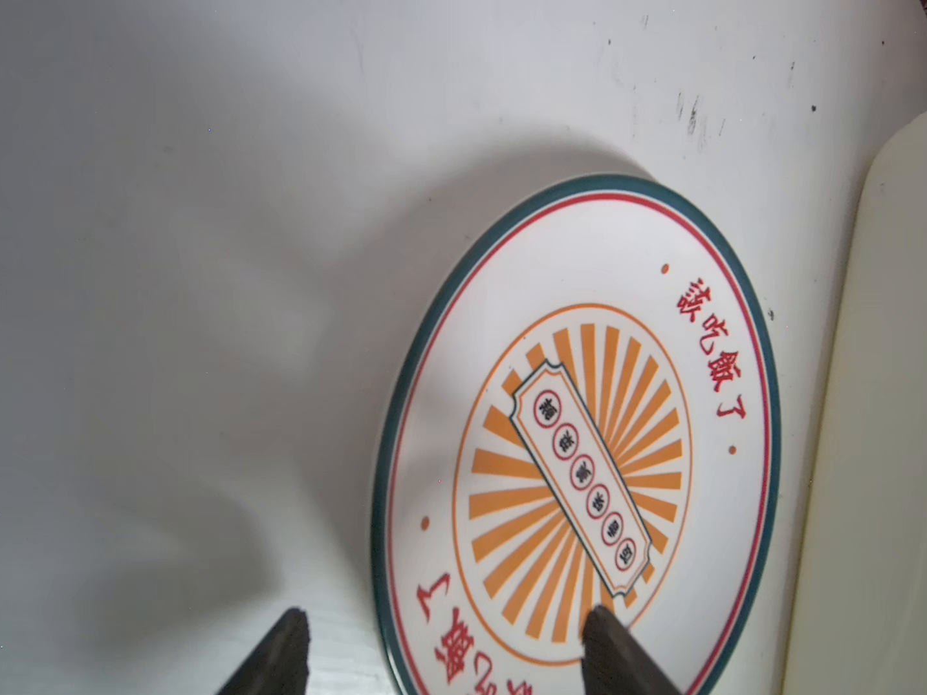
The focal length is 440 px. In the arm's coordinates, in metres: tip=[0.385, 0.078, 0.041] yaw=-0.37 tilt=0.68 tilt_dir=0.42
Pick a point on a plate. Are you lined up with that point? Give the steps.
Plate: at (578, 475)
Spot straight below the gripper: (405, 596)
Offset right in the image ≈ 0.067 m
Offset up in the image ≈ 0.020 m
Image right, in the arm's axes = (cos(yaw), sin(yaw)) = (cos(-0.37), sin(-0.37)) = (0.932, -0.362)
Image up, in the arm's axes = (-sin(yaw), cos(yaw)) = (0.362, 0.932)
Move = offset right · image right + offset up · image up = 0.067 · (0.932, -0.362) + 0.020 · (0.362, 0.932) = (0.070, -0.006) m
Goal = tip + move = (0.385, 0.078) + (0.070, -0.006) = (0.455, 0.072) m
Length of the move = √(0.070² + (-0.006)²) = 0.070 m
Lined up (within 0.02 m)? 0.070 ≥ 0.02, so no
